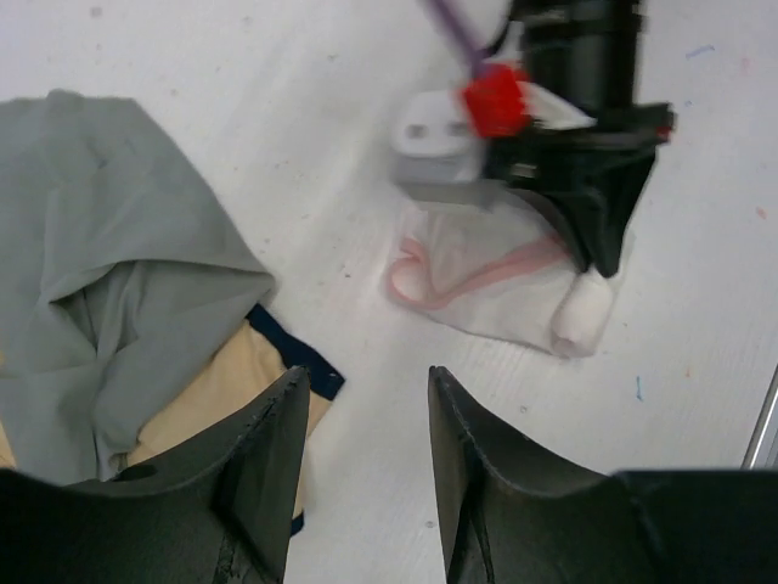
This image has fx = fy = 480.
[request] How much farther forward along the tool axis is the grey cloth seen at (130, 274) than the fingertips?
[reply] 12.3 centimetres along the approach axis.
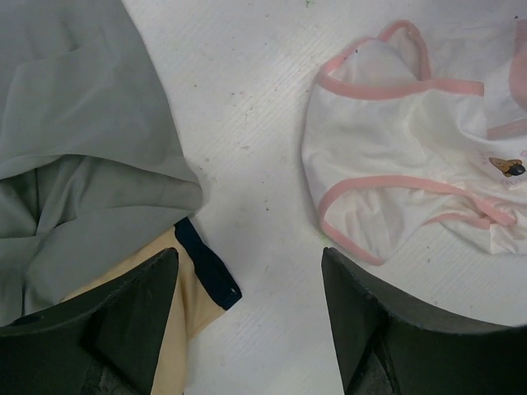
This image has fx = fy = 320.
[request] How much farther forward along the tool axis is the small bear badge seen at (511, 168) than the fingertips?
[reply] 9.5 centimetres along the approach axis.
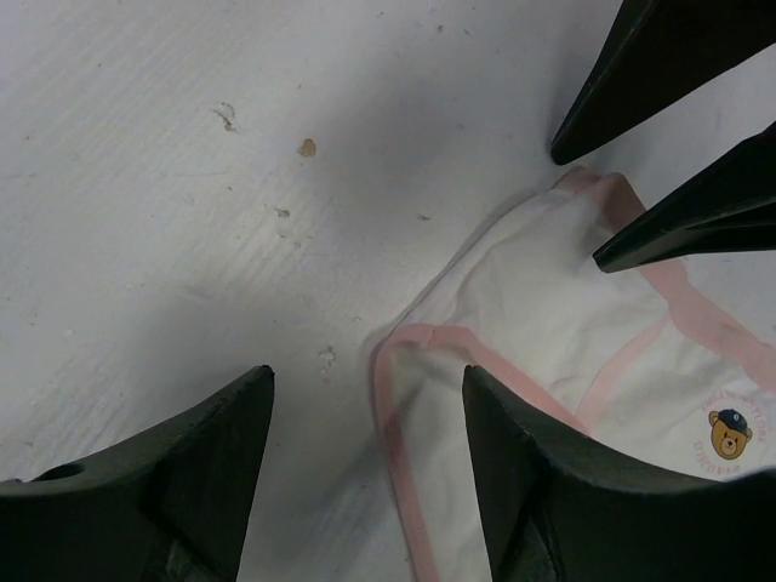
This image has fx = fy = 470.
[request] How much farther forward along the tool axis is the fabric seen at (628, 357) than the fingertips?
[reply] 3.2 centimetres along the approach axis.
